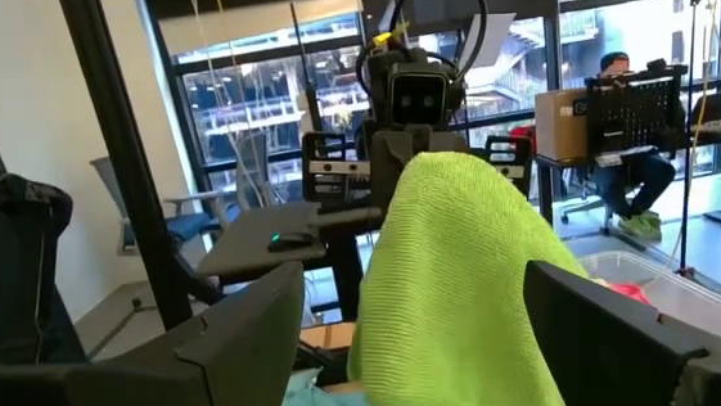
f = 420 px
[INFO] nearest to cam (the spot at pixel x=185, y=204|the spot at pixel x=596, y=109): the spot at pixel x=596, y=109
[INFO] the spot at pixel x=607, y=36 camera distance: 3.36 m
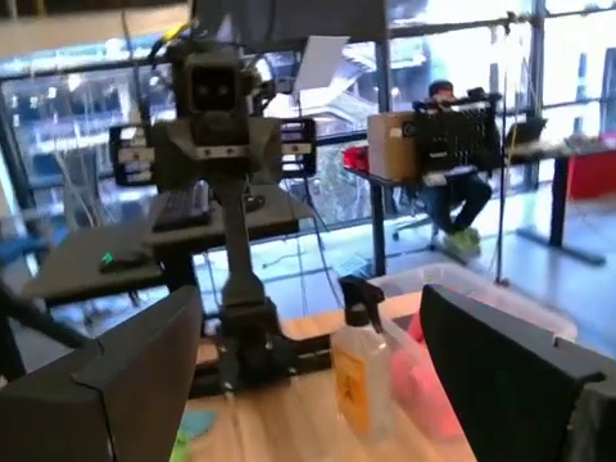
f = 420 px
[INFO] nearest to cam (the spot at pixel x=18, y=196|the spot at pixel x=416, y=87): the spot at pixel x=18, y=196
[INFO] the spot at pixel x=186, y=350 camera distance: 0.09 m
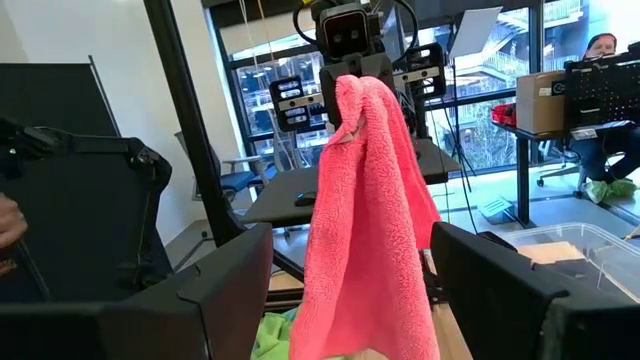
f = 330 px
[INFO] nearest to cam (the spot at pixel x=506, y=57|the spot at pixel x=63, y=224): the spot at pixel x=63, y=224
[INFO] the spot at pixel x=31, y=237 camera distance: 1.83 m
